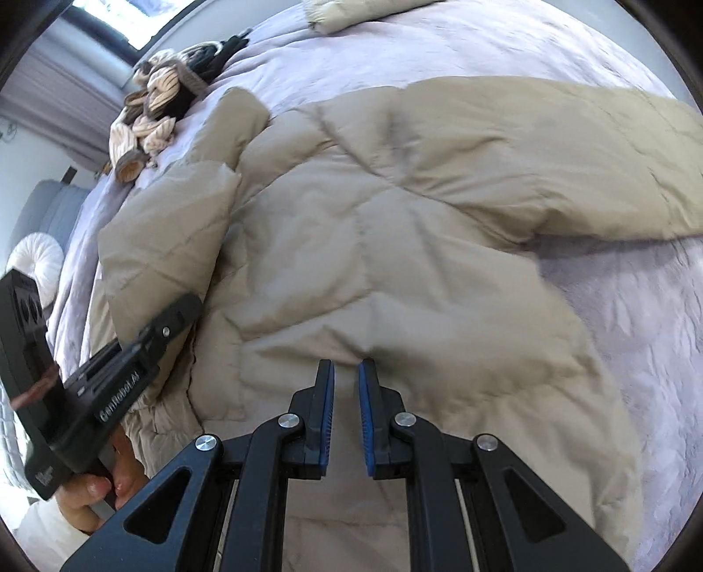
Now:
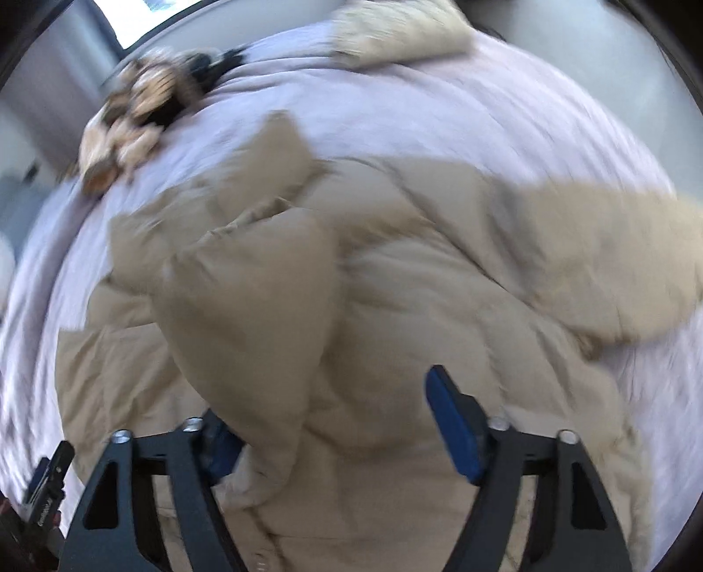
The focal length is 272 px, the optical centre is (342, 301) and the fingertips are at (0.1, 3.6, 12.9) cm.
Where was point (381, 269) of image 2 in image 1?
[283, 185]
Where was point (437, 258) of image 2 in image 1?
[330, 167]
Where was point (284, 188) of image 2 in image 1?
[236, 145]
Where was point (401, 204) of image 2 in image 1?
[311, 133]
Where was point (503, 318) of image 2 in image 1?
[377, 204]
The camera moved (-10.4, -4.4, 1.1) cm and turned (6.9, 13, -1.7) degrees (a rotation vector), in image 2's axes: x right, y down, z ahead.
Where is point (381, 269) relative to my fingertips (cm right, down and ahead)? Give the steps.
Match in image 1: (283, 185)
Lens distortion: small
Corrected for the turn = (283, 185) rotated by (-6.9, -13, 1.7) degrees = (221, 212)
Parallax in x = 221 - 381 = -160 px
Pixels from centre = 221 - 342 = -121 px
Depth = (focal length · move right - pixels from centre · move ahead) / parallax = (272 · (-10.4) - (-121) · 1.1) / (-160) = (-2828.8 - (-133.1)) / (-160) = -2695.7 / (-160) = 16.8 cm
Right of the camera = (x - centre x) · depth / focal length = (381 - 342) · 16.8 / 272 = 2.4 cm
Down from the camera = (y - centre y) · depth / focal length = (269 - 301) · 16.8 / 272 = -2.0 cm
Offset = (right, down, depth) - fingertips = (2.4, -2.0, 16.8) - (0.1, 3.6, 12.9) = (2.3, -5.6, 3.9) cm
Between the fingers? no
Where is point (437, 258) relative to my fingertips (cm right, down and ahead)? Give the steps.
Match in image 1: (330, 167)
Lens distortion: small
Corrected for the turn = (330, 167) rotated by (-6.9, -13, 1.7) degrees = (272, 201)
Parallax in x = 272 - 437 = -165 px
Pixels from centre = 272 - 342 = -70 px
Depth = (focal length · move right - pixels from centre · move ahead) / parallax = (272 · (-10.4) - (-70) · 1.1) / (-165) = (-2828.8 - (-77)) / (-165) = -2751.8 / (-165) = 16.7 cm
Right of the camera ≈ 6.2 cm
Down from the camera ≈ -2.7 cm
Offset = (right, down, depth) - fingertips = (6.2, -2.7, 16.7) - (0.1, 3.6, 12.9) = (6.1, -6.3, 3.8) cm
Between the fingers? no
